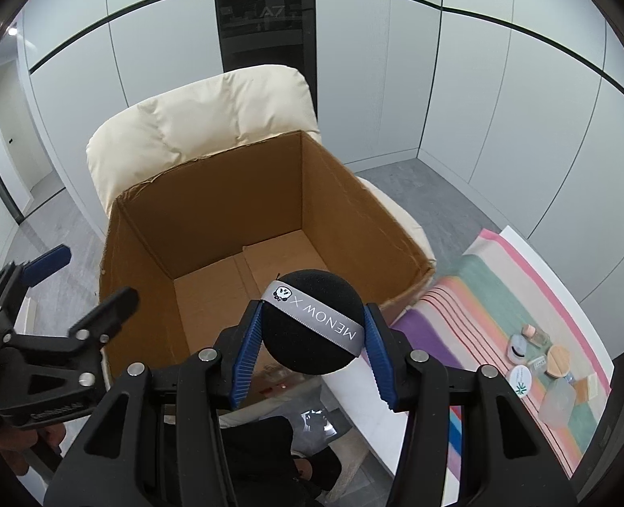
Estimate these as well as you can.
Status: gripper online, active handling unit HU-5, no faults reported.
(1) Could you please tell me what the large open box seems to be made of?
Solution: Brown cardboard
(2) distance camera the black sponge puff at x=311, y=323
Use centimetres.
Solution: 10.6 cm
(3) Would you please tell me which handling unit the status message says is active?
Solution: The active handling unit is HU-5.
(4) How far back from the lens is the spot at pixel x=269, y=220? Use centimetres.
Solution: 44.1 cm
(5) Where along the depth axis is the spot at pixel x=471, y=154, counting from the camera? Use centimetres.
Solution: 106.3 cm
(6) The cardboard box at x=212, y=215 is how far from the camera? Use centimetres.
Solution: 36.9 cm
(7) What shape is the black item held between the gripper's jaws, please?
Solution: Round, like a disc
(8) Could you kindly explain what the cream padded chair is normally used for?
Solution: It is normally used for sitting on.
